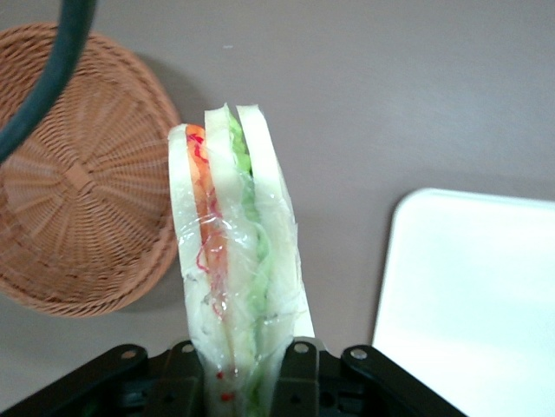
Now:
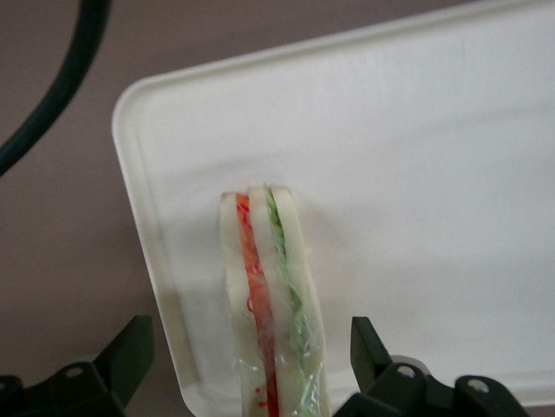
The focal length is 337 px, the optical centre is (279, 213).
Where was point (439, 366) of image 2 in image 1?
out of view
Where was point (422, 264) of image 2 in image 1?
out of view
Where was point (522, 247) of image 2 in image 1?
out of view
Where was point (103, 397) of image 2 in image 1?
on the gripper
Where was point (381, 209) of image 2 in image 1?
out of view
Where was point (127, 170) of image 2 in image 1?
[393, 238]
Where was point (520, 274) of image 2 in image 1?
out of view
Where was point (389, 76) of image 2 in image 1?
out of view
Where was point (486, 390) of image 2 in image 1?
on the gripper
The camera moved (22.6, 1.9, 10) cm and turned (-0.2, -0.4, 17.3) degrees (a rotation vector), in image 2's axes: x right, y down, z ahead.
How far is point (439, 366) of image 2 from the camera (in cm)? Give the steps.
Match in image 1: out of view, so can't triangulate
Depth by eye ~ 24.8 cm
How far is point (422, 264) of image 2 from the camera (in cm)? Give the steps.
Match in image 1: out of view, so can't triangulate
Depth by eye ~ 23.4 cm
